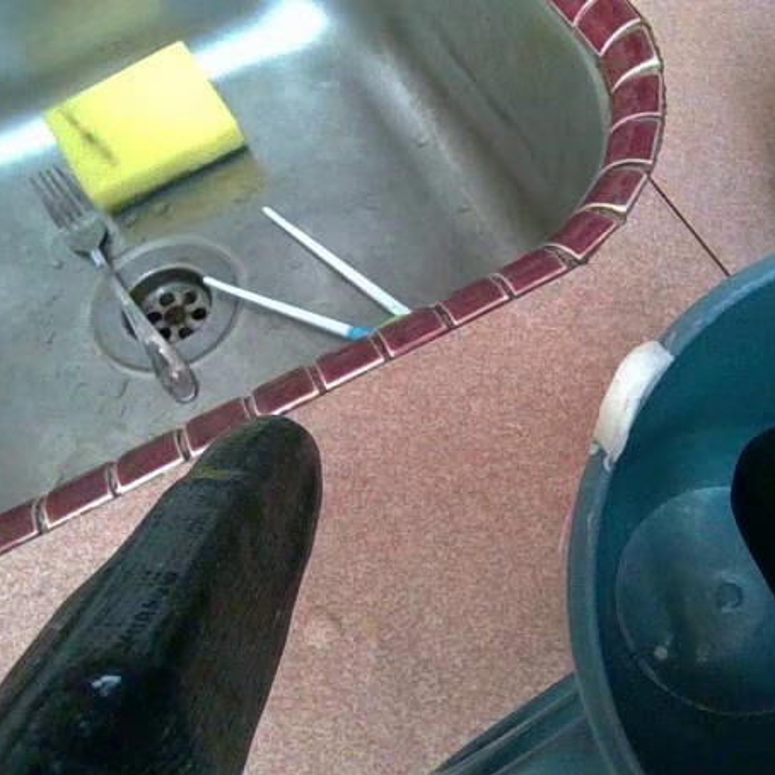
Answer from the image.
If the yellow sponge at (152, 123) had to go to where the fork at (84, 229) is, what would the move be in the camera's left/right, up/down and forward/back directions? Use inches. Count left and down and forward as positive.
1.6, 2.3, 0.1
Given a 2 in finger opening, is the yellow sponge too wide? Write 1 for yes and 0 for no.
1
